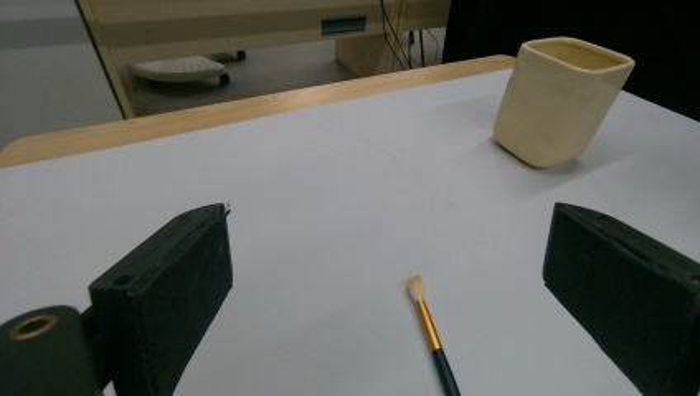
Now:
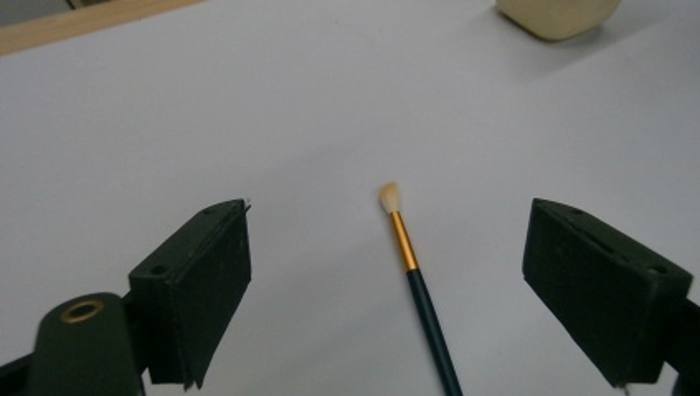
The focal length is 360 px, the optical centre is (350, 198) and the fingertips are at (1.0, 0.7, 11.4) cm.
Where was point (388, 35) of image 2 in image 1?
[409, 154]
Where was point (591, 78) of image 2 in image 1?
[572, 199]
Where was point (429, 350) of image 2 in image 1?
out of view
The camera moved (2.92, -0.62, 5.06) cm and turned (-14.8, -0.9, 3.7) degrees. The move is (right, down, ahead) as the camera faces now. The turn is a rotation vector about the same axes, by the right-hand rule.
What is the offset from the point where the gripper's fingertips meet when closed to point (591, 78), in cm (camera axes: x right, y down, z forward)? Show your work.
In image 1: (572, 199)
Lens distortion: small, but the point shifts too little to triangulate reliably
Depth ≈ 27.6 cm
Right of the camera ≈ 18.8 cm
Down from the camera ≈ -9.3 cm
From the fingertips = (right, down, depth) − fingertips = (18.8, -9.3, 27.6) − (1.0, 0.7, 11.4) = (17.8, -10.0, 16.2) cm
Between the fingers? no
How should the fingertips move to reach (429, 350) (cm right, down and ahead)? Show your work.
In image 1: out of view, so can't triangulate
Depth ≈ 16.6 cm
Right of the camera = (x − centre x) × depth / focal length = (429 − 350) × 16.6 / 360 = 3.6 cm
Down from the camera = (y − centre y) × depth / focal length = (350 − 198) × 16.6 / 360 = 7.0 cm
From the fingertips = (right, down, depth) − fingertips = (3.6, 7.0, 16.6) − (1.0, 0.7, 11.4) = (2.6, 6.3, 5.2) cm
Between the fingers? no
